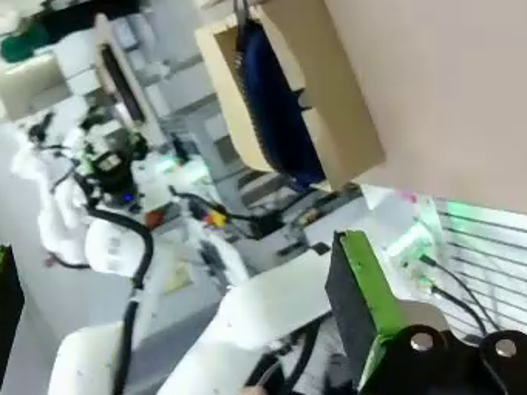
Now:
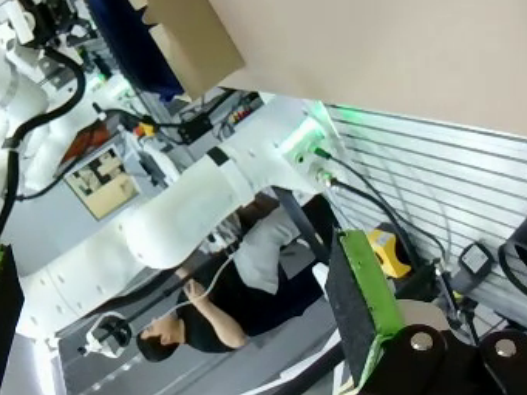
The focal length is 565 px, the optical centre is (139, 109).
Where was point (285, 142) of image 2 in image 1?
[392, 246]
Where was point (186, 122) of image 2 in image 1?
[257, 217]
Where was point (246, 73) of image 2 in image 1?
[385, 169]
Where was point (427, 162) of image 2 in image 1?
out of view
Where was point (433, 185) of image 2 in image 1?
out of view
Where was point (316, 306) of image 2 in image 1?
out of view
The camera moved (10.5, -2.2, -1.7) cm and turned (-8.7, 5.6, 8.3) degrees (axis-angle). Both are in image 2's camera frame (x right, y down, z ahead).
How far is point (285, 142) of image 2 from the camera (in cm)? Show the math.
In image 1: (392, 246)
Lens distortion: too large to triangulate
Estimated depth ~ 92.8 cm
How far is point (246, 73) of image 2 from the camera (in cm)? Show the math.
In image 1: (385, 169)
Lens distortion: too large to triangulate
Estimated depth ~ 71.7 cm
